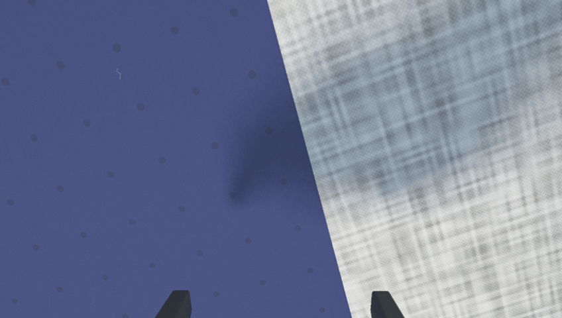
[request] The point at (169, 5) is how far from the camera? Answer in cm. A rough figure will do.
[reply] 15 cm.
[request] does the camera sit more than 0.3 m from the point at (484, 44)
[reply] No.
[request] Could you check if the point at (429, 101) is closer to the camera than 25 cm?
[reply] Yes.
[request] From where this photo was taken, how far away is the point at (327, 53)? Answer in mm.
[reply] 153 mm.
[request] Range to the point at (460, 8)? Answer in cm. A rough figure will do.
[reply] 15 cm.
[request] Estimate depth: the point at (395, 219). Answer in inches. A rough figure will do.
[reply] 7 in.
